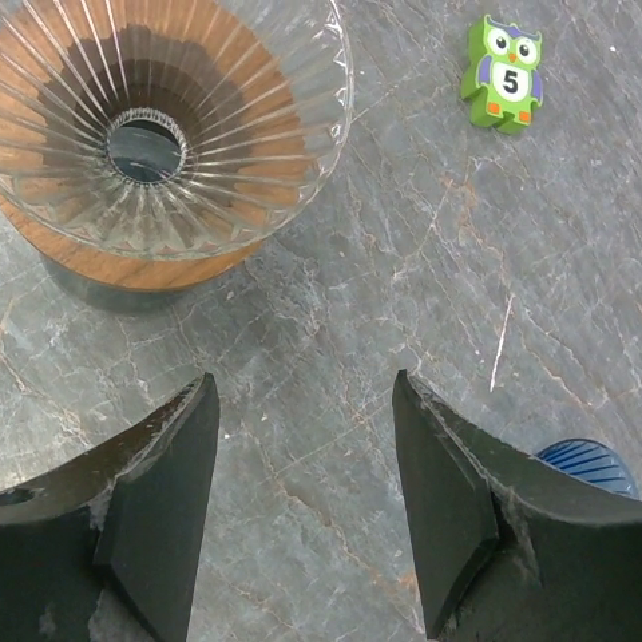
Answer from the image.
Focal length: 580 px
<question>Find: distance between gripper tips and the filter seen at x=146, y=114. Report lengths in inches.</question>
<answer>4.4in</answer>
